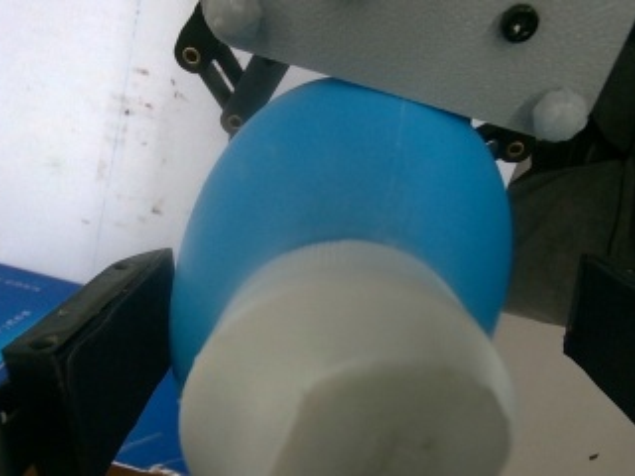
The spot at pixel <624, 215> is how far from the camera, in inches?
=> 17.9 inches
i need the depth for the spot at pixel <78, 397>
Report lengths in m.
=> 0.063 meters
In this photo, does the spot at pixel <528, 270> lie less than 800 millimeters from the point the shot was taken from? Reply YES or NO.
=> YES
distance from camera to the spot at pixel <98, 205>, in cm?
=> 34.3 centimeters
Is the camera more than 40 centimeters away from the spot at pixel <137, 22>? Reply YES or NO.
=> NO
